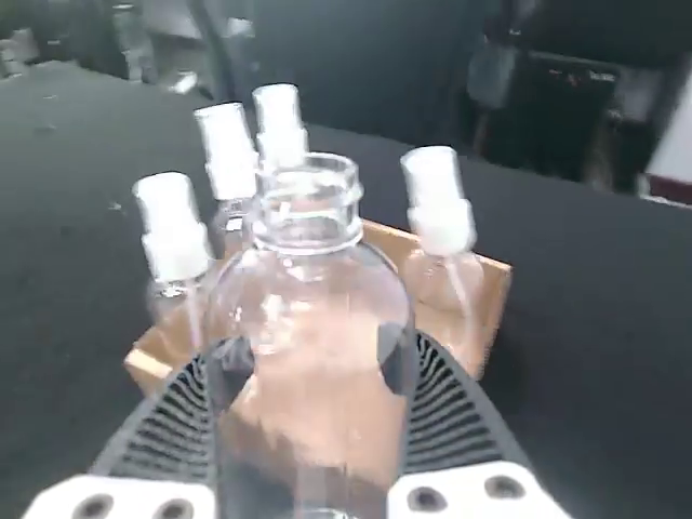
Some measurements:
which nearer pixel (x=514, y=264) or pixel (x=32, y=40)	Pixel (x=514, y=264)
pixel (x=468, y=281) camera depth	238 millimetres
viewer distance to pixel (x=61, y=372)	290 millimetres
